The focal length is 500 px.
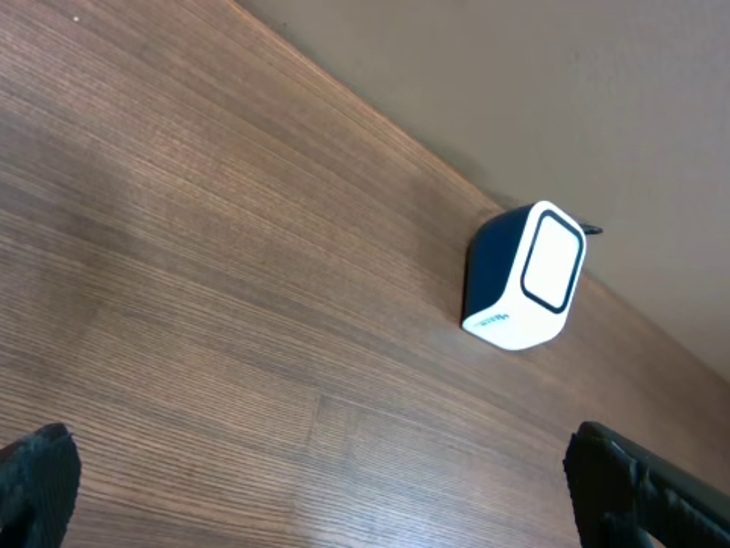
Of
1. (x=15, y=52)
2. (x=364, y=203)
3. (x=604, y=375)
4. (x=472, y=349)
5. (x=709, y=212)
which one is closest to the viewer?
(x=15, y=52)

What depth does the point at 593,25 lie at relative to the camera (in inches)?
15.47

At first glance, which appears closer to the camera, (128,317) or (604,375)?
(128,317)

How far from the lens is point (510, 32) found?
16.10 inches

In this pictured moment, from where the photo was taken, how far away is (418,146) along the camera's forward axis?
0.513 m

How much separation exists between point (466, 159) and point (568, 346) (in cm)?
24.9

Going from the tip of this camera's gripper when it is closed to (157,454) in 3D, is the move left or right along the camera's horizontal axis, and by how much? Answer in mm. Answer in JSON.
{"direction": "left", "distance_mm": 112}

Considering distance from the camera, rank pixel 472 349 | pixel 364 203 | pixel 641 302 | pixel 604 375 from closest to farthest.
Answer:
pixel 364 203, pixel 472 349, pixel 604 375, pixel 641 302

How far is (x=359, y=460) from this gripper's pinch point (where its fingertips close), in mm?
289

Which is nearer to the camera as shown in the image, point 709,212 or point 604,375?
point 709,212

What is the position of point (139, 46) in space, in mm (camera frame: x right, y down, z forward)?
(-161, -162, 339)

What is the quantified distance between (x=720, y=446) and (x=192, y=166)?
0.874m

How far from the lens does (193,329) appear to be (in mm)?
310

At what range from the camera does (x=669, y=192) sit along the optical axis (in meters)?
0.532

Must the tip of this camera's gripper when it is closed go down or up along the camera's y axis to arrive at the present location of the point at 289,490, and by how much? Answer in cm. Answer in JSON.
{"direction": "down", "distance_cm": 11.0}

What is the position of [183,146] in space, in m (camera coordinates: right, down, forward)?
(-0.129, -0.090, 0.341)

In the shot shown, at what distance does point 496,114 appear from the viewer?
1.581 feet

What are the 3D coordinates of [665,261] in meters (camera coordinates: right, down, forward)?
(0.365, -0.016, 0.629)

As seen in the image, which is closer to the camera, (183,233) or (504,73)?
(183,233)

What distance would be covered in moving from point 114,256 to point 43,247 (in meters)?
0.039

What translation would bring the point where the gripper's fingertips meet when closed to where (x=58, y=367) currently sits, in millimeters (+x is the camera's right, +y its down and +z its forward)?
(-158, 17, 160)

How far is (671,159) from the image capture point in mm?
495

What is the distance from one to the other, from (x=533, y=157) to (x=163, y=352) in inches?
16.05

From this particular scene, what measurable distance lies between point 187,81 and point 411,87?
0.691ft

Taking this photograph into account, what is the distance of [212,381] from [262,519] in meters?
0.093

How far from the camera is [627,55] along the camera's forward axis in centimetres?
41.1

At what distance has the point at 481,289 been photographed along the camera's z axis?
468 mm
